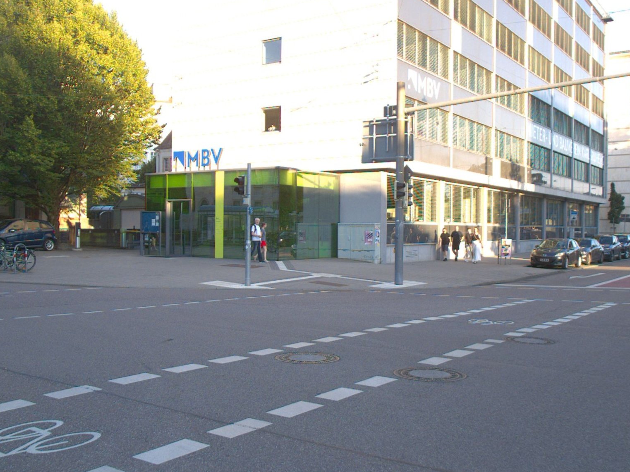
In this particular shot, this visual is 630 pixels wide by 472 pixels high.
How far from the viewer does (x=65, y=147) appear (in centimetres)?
3548

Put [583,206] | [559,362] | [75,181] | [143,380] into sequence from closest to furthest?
[143,380] < [559,362] < [75,181] < [583,206]

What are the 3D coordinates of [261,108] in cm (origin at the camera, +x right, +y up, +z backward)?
(-276, 628, -3448)

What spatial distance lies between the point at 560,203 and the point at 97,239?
38.3 m

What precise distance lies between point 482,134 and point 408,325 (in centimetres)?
3180

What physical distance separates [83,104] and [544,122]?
33947 mm

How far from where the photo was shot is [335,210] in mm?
32337

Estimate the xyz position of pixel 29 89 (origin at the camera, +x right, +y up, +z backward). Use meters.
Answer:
(-14.21, 6.97, -33.00)

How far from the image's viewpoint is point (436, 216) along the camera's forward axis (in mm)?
36500

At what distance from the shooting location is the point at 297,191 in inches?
1148

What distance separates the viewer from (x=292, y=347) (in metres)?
8.73

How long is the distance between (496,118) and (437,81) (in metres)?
8.82

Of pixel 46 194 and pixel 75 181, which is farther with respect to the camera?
pixel 75 181

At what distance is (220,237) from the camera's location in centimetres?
3005

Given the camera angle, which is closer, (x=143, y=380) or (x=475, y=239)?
(x=143, y=380)

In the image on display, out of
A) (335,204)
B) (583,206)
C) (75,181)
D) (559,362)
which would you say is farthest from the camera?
(583,206)

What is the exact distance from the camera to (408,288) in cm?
2066

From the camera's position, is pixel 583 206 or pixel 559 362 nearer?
pixel 559 362

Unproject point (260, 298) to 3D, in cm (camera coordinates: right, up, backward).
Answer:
(-131, -144, -1606)

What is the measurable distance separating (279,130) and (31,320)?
23.6 metres

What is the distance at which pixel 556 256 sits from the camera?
33.2 metres

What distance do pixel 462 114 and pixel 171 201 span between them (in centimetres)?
1701

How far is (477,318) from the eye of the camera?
12.4 metres
